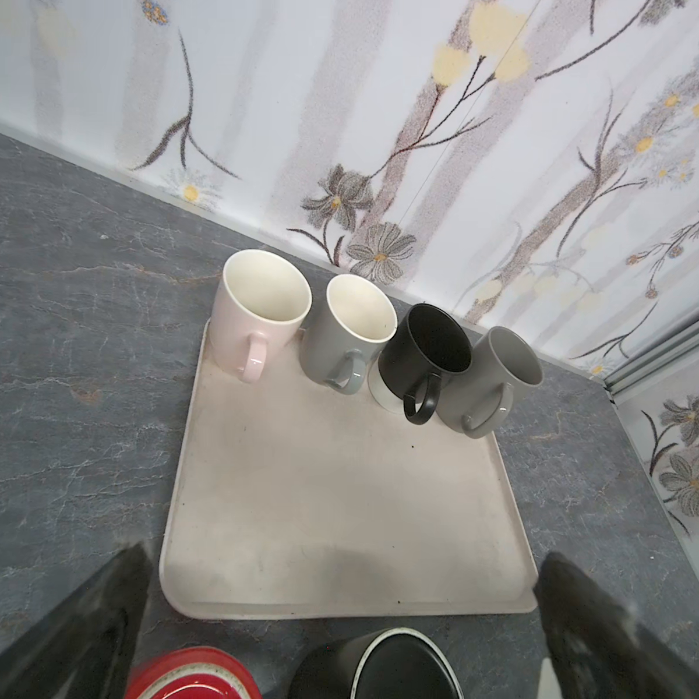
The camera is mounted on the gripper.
the black mug is the destination; in depth from the camera, the beige tray @ (344, 485) goes closer
In image terms, the vertical direction the beige tray @ (344, 485) must move to reach the black mug is down.
Compared with the black mug, the jaws are further to the left in the image.
